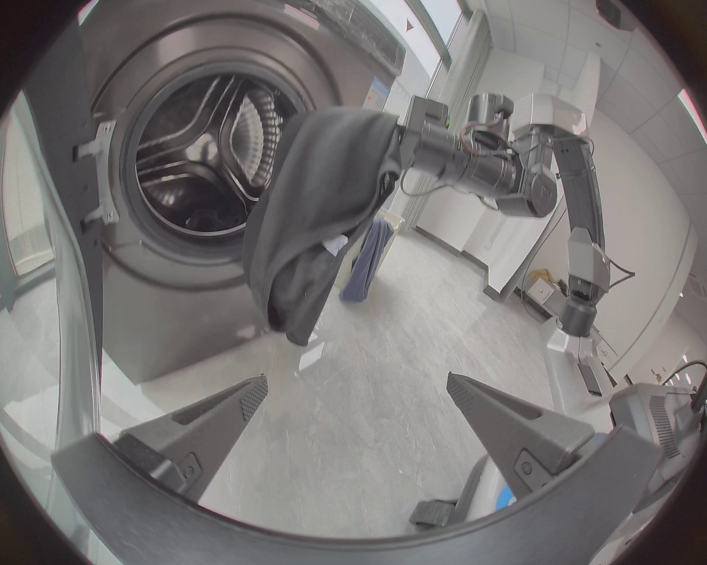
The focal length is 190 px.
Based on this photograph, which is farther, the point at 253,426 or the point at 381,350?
the point at 381,350

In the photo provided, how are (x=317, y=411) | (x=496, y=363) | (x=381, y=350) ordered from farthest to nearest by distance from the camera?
(x=496, y=363) > (x=381, y=350) > (x=317, y=411)

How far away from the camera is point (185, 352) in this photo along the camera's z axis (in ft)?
1.117

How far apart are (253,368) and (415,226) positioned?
2.446 m

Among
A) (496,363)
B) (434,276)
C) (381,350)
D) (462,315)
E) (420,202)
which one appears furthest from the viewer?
(420,202)

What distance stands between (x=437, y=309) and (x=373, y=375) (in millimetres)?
643

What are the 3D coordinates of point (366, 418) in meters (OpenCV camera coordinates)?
(0.037, 0.368, 0.446)

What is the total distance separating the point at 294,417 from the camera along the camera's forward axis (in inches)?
15.43

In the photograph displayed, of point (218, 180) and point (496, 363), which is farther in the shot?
point (496, 363)

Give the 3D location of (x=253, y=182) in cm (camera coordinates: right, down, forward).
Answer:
(-31.2, -31.1, 51.9)

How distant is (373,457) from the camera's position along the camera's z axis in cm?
36.1

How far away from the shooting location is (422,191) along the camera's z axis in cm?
188.1

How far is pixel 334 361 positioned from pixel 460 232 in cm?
226.0

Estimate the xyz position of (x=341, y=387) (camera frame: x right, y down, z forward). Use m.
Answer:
(-0.032, 0.300, 0.502)

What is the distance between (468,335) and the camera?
92.9cm

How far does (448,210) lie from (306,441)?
251.6 cm

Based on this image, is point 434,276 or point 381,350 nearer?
point 381,350

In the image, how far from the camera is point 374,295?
0.932 meters

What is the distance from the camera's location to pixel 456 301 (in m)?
1.217

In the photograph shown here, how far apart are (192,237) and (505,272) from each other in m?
2.041

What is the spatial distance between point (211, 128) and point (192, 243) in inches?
12.90

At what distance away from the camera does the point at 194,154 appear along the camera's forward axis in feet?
1.100

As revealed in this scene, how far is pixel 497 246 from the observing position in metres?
2.157
